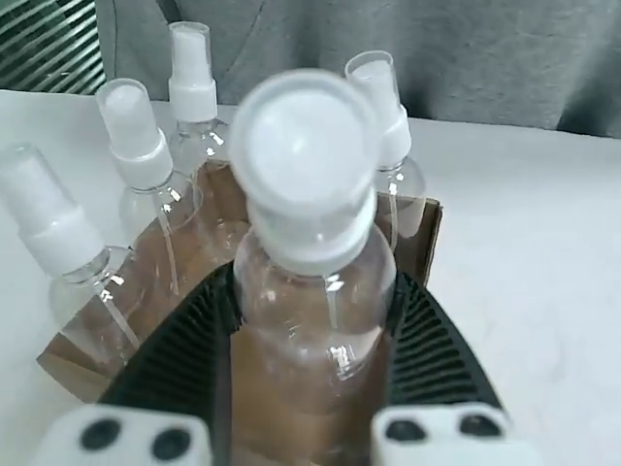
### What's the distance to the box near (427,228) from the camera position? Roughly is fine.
about 244 millimetres

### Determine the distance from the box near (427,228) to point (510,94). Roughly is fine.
about 158 millimetres

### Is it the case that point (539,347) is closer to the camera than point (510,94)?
yes

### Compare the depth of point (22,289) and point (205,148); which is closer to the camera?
point (205,148)

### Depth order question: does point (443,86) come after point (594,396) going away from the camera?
yes

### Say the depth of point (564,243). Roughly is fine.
about 301 millimetres

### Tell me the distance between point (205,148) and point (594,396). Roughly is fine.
about 240 millimetres

